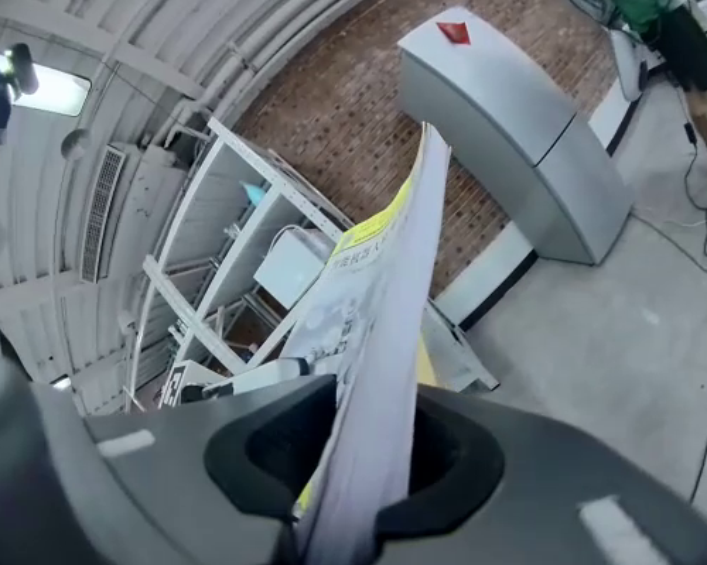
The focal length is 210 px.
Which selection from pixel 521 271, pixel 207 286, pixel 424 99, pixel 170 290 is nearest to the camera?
pixel 424 99

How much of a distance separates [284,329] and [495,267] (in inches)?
57.23

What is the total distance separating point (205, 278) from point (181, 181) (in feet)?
2.852

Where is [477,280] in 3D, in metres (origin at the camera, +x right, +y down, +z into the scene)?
(0.901, -0.010, 1.414)

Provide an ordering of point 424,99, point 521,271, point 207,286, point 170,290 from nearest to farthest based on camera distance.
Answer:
point 424,99, point 170,290, point 521,271, point 207,286

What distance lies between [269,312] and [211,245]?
2.266 ft

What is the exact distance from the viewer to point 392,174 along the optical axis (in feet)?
4.392

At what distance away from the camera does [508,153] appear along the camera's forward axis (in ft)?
2.471

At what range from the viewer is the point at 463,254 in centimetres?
140.6

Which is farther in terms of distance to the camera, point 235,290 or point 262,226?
point 235,290

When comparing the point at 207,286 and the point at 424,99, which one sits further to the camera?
the point at 207,286

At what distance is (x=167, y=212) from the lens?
150.6 centimetres

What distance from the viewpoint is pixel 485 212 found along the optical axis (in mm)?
1302

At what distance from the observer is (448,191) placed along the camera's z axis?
4.283 ft

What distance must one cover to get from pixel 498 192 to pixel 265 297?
72.80 inches

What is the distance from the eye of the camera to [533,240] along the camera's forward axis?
1146mm

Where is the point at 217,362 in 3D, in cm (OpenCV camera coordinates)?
(-141.7, 83.8, 194.5)

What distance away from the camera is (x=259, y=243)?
1.100 metres

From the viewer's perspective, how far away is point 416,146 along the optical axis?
1261 mm

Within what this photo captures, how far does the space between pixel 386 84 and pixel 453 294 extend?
1626 mm

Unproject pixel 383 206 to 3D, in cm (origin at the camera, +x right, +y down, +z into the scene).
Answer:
(20.9, -52.3, 140.4)

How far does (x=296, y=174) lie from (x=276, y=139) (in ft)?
1.290

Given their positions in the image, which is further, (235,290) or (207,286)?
(207,286)
